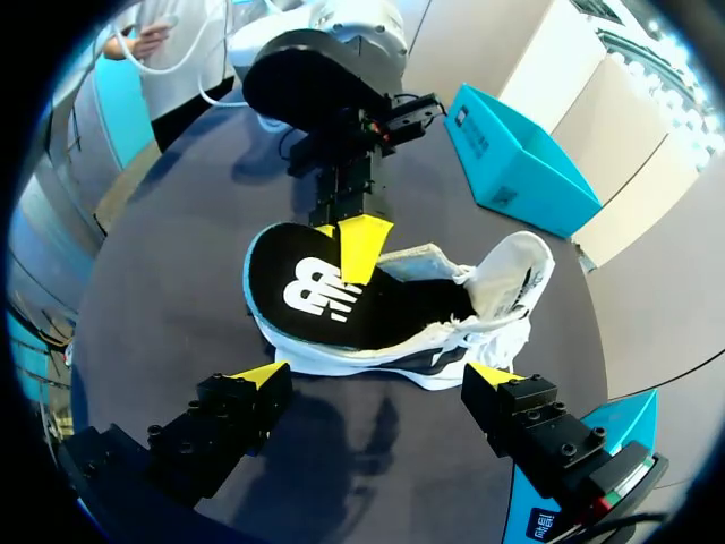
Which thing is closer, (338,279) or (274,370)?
(274,370)

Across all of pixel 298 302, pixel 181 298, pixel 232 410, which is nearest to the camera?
pixel 232 410

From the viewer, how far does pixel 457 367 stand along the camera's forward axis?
0.202 meters

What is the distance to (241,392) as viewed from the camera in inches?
2.57

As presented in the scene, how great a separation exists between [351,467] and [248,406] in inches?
7.03

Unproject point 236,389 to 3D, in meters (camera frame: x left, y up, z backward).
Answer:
(0.050, -0.039, -0.066)

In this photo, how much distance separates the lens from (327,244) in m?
0.125

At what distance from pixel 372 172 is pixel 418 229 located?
208 millimetres

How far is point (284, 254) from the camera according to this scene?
4.05 inches

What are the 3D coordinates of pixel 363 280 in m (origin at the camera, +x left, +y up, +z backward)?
(0.009, -0.001, -0.136)

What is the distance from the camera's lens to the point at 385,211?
0.135 m

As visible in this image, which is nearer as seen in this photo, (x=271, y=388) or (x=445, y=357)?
(x=271, y=388)

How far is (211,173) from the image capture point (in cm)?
28.9

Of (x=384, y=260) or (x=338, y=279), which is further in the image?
(x=384, y=260)

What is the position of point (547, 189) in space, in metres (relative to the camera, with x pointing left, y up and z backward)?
(-0.311, 0.164, -0.335)

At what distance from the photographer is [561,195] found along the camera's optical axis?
339 millimetres

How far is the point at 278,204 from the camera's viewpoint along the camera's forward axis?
0.953ft

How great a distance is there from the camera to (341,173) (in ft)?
0.477

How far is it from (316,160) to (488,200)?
33.9 centimetres

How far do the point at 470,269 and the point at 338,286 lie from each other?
10.6cm

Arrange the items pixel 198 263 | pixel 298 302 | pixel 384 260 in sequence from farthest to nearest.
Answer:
pixel 198 263
pixel 384 260
pixel 298 302

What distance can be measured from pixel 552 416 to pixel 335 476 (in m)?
0.209

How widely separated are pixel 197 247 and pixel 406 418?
31.1cm
